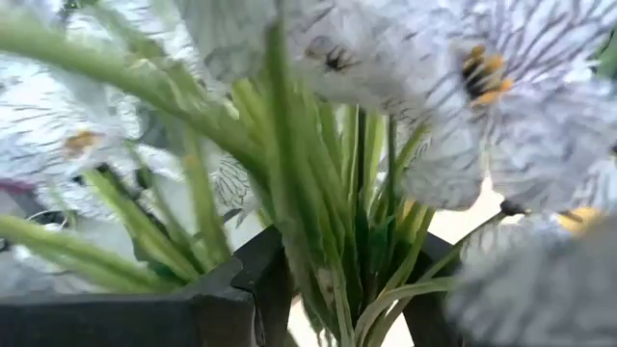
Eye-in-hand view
What is the distance between the camera and point (100, 305)? Answer in a sentence.
Answer:
That's 0.035 m.
Estimate the camera's range to point (449, 254). Answer in a sentence.
Answer:
The camera is 0.072 m from point (449, 254).
Which is nearer to us in this shot, point (125, 303) or point (258, 253)? Answer in a sentence.
Answer:
The nearer one is point (125, 303).
how far apart point (449, 254) and point (100, 305)
Tell me briefly.
Answer:
Around 0.067 m, point to point.
Distance of point (434, 270) from the lens? Tell me briefly.
Answer:
Somewhere near 0.070 m.
So how far away from us is point (433, 279) in this picture? Answer in a sentence.
Answer:
I'd estimate 0.071 m.
